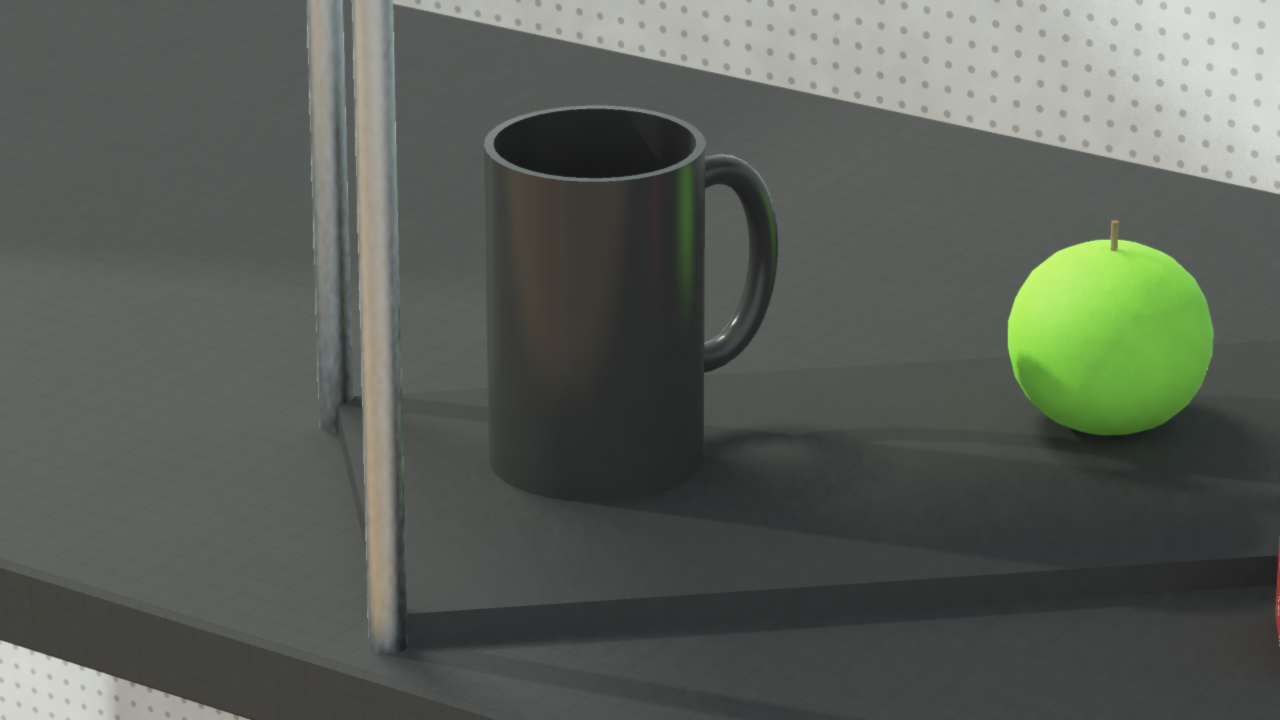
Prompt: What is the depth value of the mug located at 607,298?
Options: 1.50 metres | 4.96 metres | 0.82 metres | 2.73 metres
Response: 1.50 metres

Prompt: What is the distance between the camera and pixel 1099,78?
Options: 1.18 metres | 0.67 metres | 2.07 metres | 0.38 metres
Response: 2.07 metres

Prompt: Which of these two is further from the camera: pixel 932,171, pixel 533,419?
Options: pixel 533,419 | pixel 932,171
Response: pixel 932,171

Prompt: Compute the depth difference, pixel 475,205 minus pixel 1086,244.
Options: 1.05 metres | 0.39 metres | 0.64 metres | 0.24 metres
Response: 0.24 metres

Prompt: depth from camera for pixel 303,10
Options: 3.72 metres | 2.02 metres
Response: 2.02 metres

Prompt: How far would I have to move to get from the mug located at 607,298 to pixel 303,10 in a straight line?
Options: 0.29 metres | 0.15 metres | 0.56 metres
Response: 0.56 metres

